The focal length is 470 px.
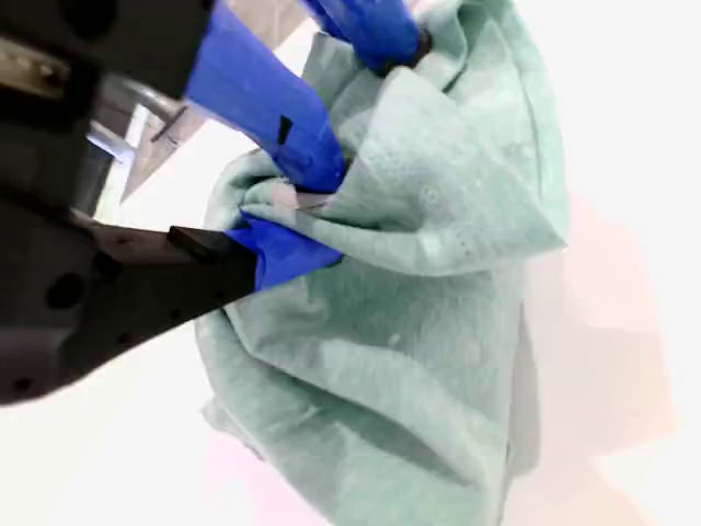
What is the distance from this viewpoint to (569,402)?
0.460ft

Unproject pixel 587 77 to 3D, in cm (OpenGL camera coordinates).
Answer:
(8.7, 8.0, -19.7)

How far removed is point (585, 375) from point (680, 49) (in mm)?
133

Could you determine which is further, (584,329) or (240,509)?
(240,509)

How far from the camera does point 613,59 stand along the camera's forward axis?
7.59 inches

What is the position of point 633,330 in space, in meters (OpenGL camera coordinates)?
(0.074, -0.024, -0.137)

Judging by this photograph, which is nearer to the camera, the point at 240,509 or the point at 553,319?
the point at 553,319

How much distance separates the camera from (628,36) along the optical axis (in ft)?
0.637

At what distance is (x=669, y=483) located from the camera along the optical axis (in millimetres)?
117

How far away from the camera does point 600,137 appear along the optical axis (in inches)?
7.00

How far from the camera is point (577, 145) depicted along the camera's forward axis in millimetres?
183

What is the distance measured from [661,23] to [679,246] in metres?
0.108

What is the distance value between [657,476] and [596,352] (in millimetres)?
36

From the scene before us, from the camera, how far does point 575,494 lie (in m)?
0.128

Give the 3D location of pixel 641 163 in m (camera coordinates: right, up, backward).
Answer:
(0.089, 0.033, -0.161)

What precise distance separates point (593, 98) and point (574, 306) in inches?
3.82

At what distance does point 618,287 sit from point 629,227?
0.023 m

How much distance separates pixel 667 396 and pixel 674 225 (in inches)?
2.16

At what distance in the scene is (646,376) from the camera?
0.427ft

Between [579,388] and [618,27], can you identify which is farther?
[618,27]

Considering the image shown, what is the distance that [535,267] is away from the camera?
168mm
